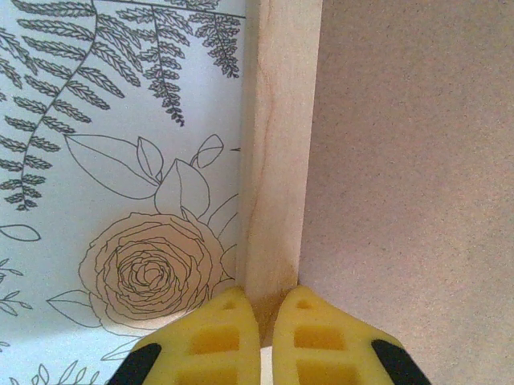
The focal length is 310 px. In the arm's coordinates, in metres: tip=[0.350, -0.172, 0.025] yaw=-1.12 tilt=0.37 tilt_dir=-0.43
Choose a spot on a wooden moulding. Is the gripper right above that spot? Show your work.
Wooden moulding: at (283, 27)
Spot straight below the gripper: (258, 294)
Gap right in the image ≈ 0.005 m
Gap up in the image ≈ 0.077 m
Image right, in the arm's axes = (cos(yaw), sin(yaw)) = (cos(-1.12), sin(-1.12)) = (0.436, -0.900)
Image up, in the arm's axes = (-sin(yaw), cos(yaw)) = (0.900, 0.436)
Move = gap right * image right + gap up * image up = 0.005 * (0.436, -0.900) + 0.077 * (0.900, 0.436) = (0.071, 0.029) m
Goal = tip + move = (0.350, -0.172) + (0.071, 0.029) = (0.421, -0.143) m
Length of the move = sqrt(0.071^2 + 0.029^2) = 0.077 m
Lined up (within 0.02 m)? 0.077 >= 0.02, so no
